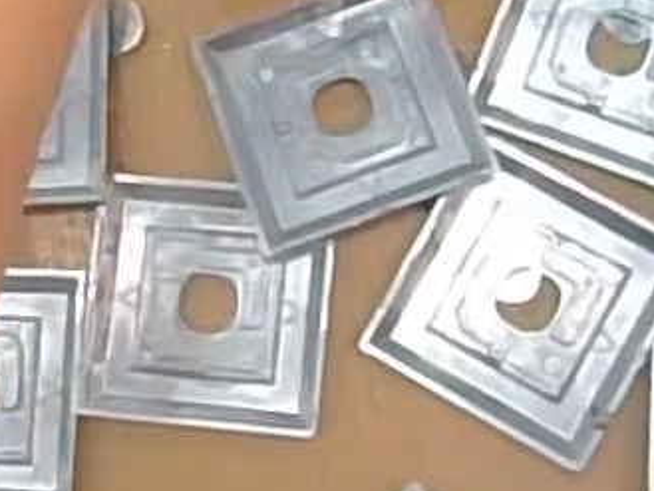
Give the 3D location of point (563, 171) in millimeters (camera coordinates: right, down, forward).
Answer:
(86, -27, 448)

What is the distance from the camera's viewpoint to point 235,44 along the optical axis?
0.465 m

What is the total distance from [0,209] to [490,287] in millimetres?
200

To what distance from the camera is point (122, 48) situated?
1.548 ft

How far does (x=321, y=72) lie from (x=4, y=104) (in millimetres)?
181

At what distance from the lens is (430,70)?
0.452 meters

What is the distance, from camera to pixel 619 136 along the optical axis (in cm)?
44.7

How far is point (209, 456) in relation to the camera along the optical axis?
0.453 metres

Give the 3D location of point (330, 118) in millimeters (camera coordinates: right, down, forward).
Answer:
(1, -47, 454)

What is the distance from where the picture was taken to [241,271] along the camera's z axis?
456mm

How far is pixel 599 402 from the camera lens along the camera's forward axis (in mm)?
436

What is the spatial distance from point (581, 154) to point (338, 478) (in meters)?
0.147

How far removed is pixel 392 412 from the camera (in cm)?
44.7

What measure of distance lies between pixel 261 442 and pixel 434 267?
9.0 cm

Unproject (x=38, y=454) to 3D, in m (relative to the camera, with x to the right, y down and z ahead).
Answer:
(-0.108, 0.078, 0.461)

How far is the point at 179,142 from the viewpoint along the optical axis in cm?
46.5

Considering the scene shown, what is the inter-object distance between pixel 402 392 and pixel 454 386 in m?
0.019

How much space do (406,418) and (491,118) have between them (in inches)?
4.47
